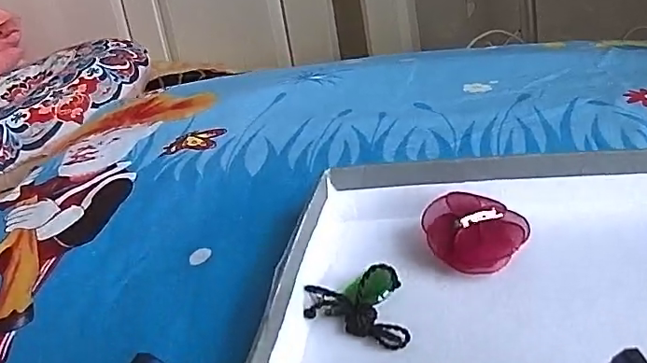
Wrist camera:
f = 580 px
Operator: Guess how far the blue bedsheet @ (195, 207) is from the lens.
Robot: Approximately 0.331 m.
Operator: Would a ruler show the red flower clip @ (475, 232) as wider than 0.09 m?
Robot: No.
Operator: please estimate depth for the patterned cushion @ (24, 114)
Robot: Approximately 0.597 m.
